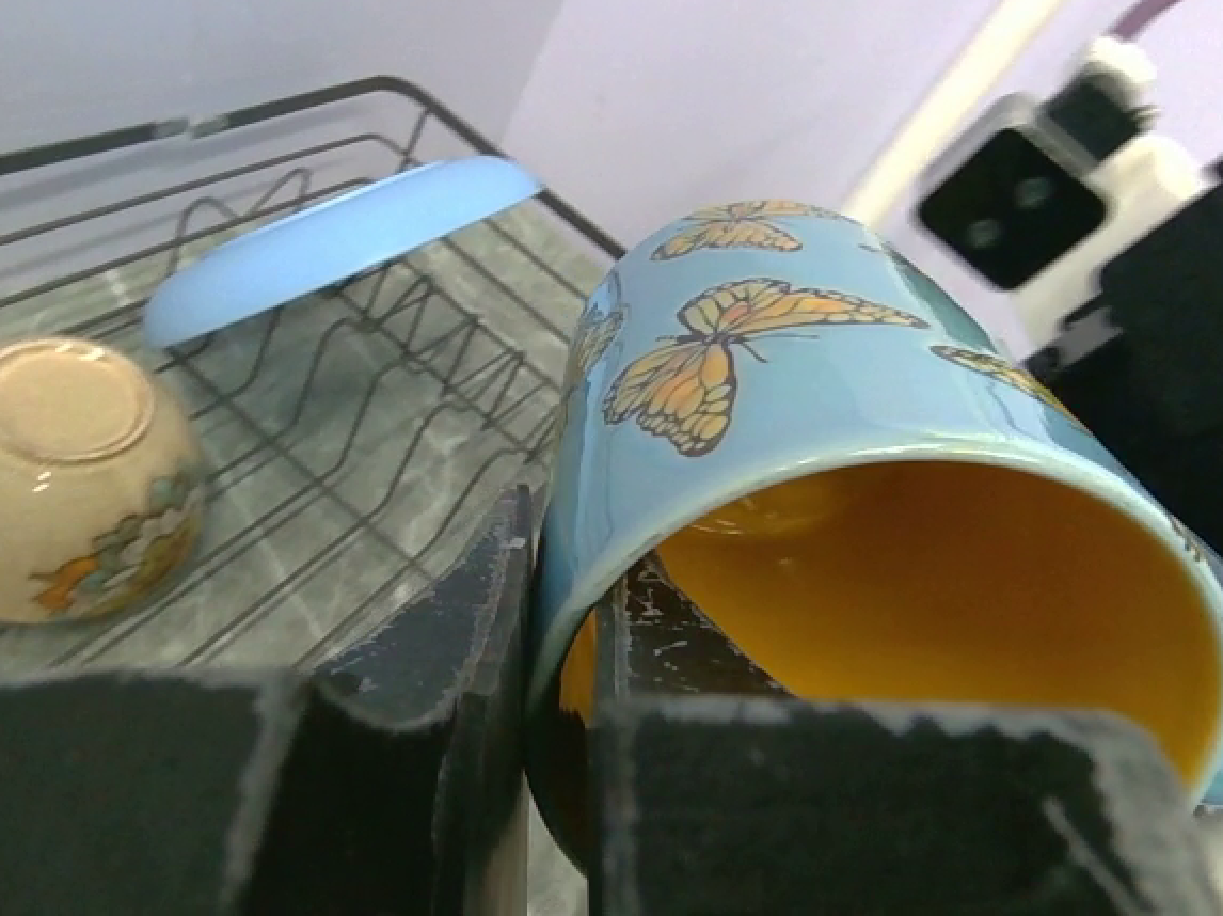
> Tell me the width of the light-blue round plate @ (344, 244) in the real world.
About 3.4 cm
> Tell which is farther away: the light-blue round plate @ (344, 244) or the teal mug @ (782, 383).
The light-blue round plate
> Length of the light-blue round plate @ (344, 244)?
About 17.6 cm
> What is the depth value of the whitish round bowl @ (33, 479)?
About 31.0 cm
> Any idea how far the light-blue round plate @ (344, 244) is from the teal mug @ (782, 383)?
About 29.9 cm
